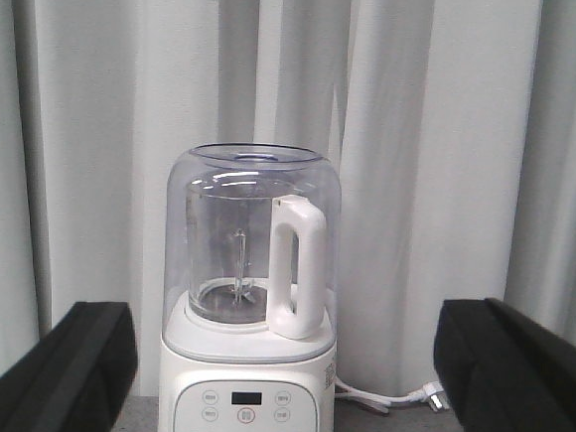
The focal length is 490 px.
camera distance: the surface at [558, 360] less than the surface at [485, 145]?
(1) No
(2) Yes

(2)

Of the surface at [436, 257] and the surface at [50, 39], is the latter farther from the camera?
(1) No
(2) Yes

(1)

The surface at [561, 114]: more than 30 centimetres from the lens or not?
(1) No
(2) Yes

(2)

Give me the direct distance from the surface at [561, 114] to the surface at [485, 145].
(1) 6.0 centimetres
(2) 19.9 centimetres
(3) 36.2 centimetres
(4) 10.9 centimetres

(4)

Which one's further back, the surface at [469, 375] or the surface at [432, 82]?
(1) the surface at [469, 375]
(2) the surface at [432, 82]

(2)

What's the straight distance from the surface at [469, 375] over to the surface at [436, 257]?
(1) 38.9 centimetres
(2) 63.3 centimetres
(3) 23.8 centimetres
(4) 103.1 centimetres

(2)

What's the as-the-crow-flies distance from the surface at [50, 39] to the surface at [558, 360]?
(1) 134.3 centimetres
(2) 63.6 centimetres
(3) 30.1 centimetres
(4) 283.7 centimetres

(2)

